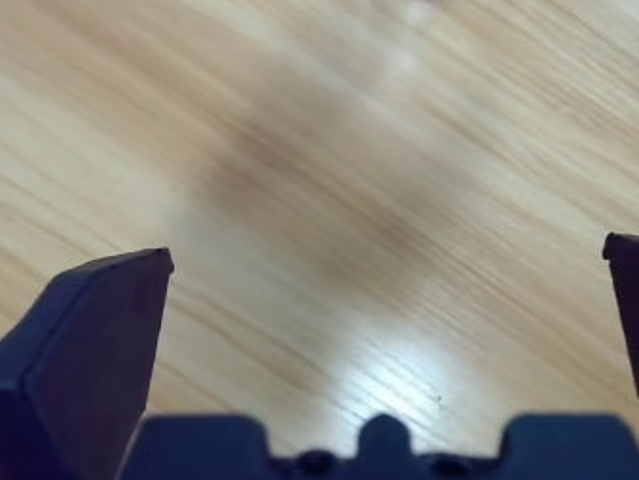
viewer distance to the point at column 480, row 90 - 28.5 centimetres.
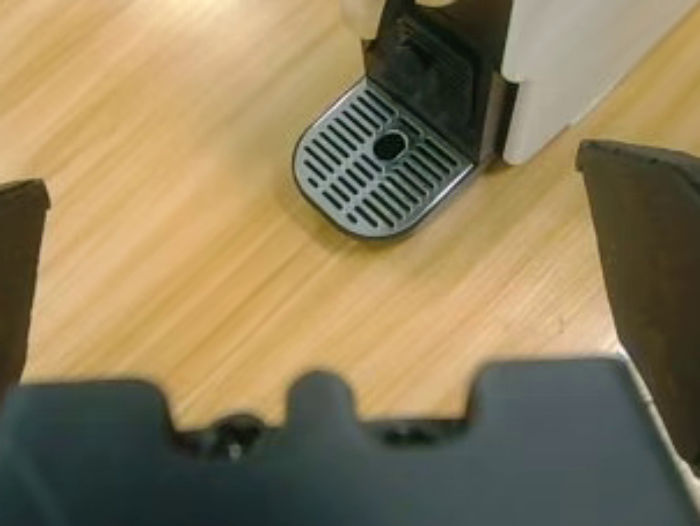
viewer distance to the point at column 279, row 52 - 43.0 centimetres.
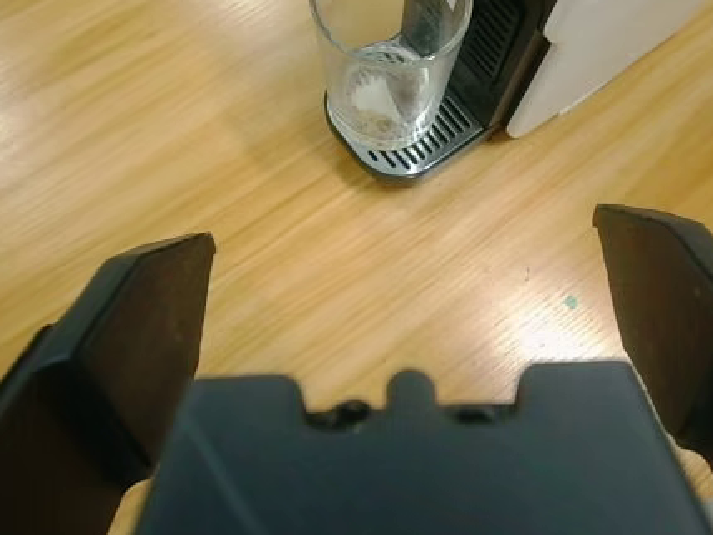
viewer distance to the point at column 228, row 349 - 28.7 centimetres.
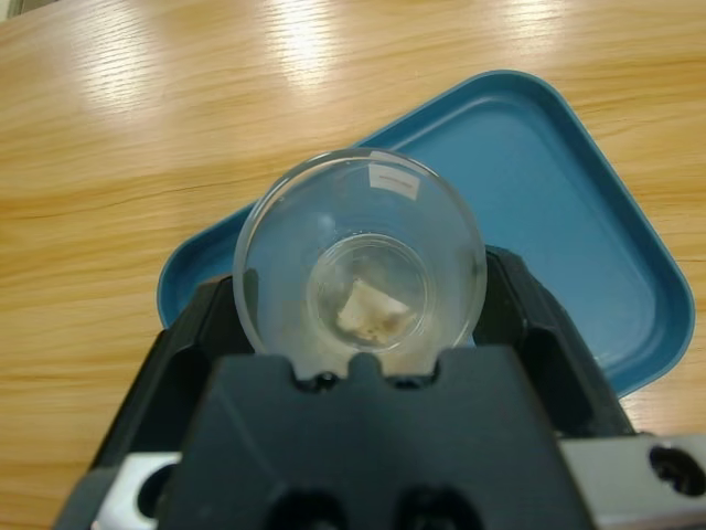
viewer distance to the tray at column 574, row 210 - 16.6 centimetres.
